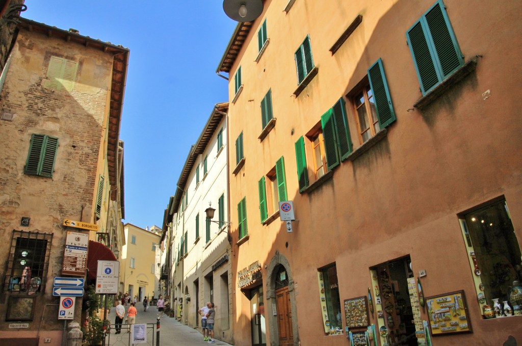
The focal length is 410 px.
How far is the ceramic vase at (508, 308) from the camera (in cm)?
573.0
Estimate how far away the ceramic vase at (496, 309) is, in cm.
587.9
